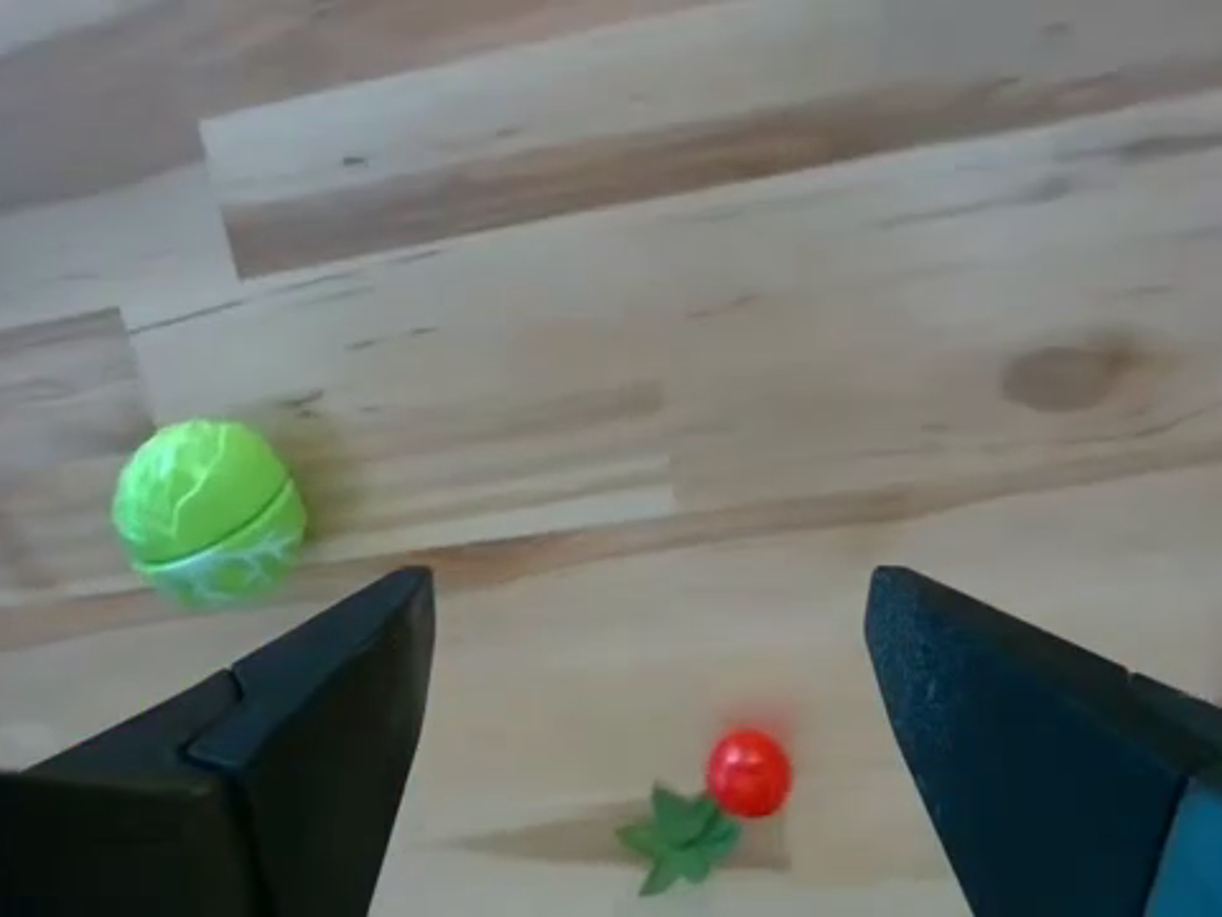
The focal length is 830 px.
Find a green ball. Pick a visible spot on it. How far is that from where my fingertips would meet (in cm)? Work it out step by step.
Where the fingertips would meet: pixel (671, 610), depth ≈ 11.0 cm
Green ball: pixel (210, 510), depth ≈ 21.3 cm
Forward = object depth − fingertip depth = 21.3 − 11.0 = 10.3 cm
Right of the fingertips ≈ -11.0 cm
Down from the fingertips ≈ -0.8 cm
Straight-line distance = √(forward² + right² + down²) = √(10.3² + (-11.0)² + (-0.8)²) = 15.1 cm
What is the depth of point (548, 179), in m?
0.22
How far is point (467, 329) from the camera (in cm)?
23.3
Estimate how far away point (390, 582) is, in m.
0.10
